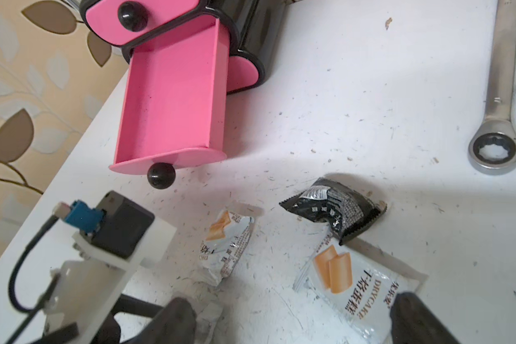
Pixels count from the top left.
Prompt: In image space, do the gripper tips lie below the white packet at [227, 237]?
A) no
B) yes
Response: B

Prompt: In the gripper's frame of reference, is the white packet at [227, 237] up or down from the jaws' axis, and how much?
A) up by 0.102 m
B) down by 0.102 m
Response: B

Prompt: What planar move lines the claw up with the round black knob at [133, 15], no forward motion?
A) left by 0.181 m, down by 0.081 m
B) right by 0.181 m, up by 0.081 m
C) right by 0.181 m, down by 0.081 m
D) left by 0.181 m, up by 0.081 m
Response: D

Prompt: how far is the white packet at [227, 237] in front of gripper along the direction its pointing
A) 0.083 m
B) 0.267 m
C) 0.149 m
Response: C

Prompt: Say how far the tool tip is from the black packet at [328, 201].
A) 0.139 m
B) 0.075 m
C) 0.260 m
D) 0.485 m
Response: A

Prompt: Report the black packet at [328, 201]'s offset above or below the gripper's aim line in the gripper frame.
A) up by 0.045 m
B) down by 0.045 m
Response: B

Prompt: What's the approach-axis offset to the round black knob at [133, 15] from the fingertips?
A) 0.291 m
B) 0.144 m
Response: A

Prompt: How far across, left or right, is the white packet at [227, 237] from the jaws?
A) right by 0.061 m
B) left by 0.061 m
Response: B

